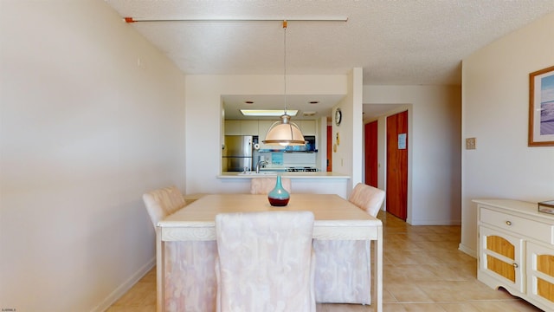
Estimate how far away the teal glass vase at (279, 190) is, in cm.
199.2
